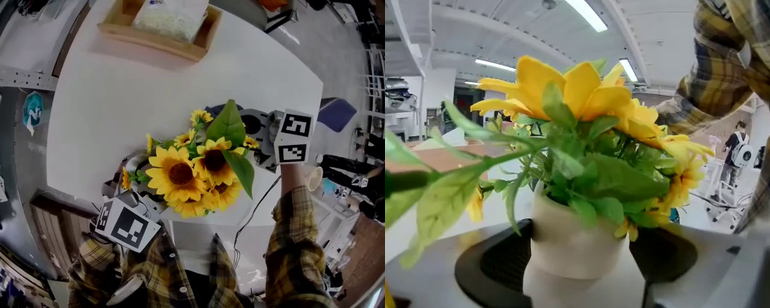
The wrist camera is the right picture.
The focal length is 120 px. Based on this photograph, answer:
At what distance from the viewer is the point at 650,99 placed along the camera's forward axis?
3.79m

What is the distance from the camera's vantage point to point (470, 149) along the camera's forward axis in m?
0.19

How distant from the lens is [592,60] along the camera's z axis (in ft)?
10.20

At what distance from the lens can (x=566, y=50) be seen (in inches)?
107.26

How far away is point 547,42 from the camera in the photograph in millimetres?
2419

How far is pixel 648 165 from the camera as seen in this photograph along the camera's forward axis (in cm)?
9.3

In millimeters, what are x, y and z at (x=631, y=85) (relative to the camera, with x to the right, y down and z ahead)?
(1808, -2353, 3786)

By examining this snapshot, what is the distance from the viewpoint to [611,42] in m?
2.19

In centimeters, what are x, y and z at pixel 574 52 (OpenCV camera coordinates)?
(-8.0, -268.3, 281.6)

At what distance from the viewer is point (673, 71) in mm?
2594

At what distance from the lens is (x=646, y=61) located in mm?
2540
